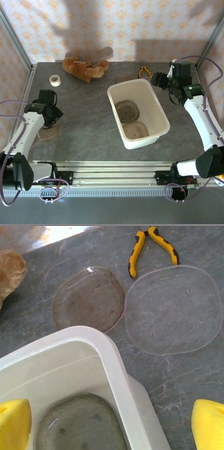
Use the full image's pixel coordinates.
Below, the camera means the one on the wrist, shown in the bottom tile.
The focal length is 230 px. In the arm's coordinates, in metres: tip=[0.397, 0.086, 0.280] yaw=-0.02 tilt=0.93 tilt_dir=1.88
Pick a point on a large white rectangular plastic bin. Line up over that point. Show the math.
Large white rectangular plastic bin: pixel (67, 360)
Where the gripper would land: (188, 419)
Error right in the image ≈ -0.107 m
Error up in the image ≈ 0.060 m
Image right, in the arm's axes = (cos(yaw), sin(yaw)) = (cos(-0.02), sin(-0.02)) = (1.000, -0.020)
Image up, in the arm's axes = (-sin(yaw), cos(yaw)) = (0.020, 1.000)
Move = error right × image right + error up × image up = -0.107 × (1.000, -0.020) + 0.060 × (0.020, 1.000) = (-0.106, 0.062) m
Target = tip + move = (0.397, 0.086) + (-0.106, 0.062) = (0.291, 0.148) m
Length of the move = √((-0.106)² + 0.062²) = 0.123 m
Already lined up (within 0.02 m)? 0.123 ≥ 0.02, so no
